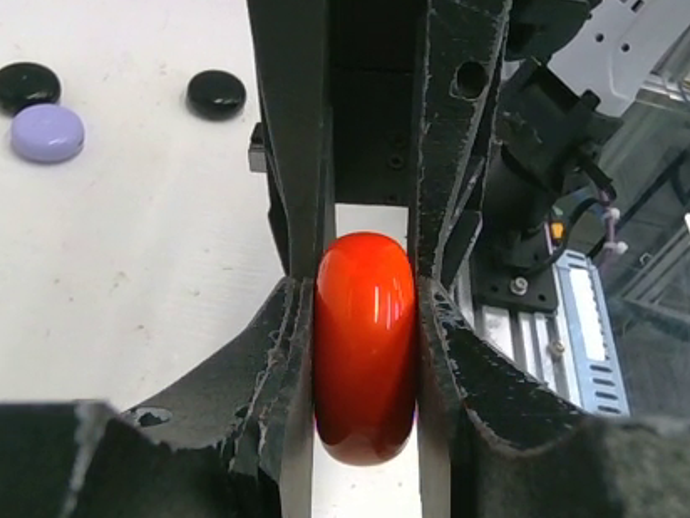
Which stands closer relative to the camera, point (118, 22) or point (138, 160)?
point (138, 160)

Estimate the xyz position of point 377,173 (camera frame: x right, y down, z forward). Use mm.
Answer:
(11, -28, 210)

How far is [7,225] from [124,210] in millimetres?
75

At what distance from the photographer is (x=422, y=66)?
156mm

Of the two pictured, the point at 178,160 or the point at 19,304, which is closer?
the point at 19,304

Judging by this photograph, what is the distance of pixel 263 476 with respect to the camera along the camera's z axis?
6.9 cm

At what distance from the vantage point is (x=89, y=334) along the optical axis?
1.355ft

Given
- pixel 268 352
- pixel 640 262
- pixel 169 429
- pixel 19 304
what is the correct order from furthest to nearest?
pixel 640 262 > pixel 19 304 > pixel 268 352 > pixel 169 429

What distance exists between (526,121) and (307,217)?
0.335 meters

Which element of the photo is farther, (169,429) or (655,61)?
(655,61)

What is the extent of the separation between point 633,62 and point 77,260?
0.389 meters

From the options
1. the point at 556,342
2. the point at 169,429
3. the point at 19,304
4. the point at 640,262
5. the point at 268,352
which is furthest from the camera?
the point at 640,262

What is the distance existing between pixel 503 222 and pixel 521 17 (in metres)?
0.274

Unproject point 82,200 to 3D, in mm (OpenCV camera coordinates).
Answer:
(-186, -42, 470)

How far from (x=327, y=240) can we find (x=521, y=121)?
1.070 feet

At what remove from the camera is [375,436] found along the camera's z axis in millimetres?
124

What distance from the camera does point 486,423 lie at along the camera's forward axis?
7.2 cm

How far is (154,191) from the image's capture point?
49.0cm

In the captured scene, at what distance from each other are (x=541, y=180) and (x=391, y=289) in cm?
38.1

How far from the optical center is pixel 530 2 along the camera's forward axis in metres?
0.265

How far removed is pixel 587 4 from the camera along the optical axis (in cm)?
27.6

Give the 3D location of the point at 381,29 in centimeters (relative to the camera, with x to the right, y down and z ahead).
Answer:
(1.0, -6.2, 17.5)

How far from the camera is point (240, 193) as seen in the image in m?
0.508
